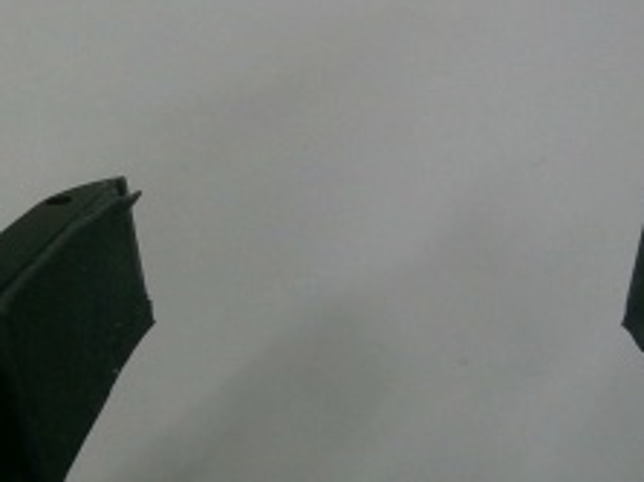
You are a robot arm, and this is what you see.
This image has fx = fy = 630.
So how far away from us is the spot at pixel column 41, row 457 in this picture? 7.3 centimetres
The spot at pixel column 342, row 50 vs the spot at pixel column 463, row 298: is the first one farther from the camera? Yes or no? yes
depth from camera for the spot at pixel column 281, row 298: 15.0 centimetres
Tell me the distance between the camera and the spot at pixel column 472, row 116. 17.3 centimetres
